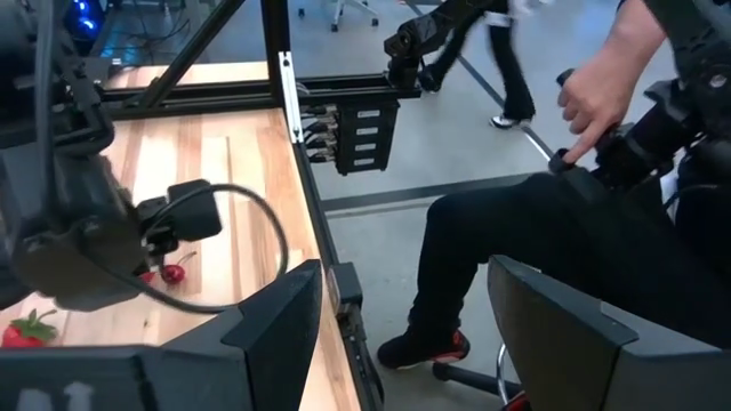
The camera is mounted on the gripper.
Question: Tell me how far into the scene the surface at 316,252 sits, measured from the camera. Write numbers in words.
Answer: nineteen inches

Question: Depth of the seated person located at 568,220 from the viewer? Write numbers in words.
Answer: twenty-six inches

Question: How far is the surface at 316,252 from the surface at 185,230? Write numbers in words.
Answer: seven inches

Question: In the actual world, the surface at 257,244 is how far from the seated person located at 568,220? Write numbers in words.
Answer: twenty-one inches

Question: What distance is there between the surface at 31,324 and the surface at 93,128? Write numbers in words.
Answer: ten inches

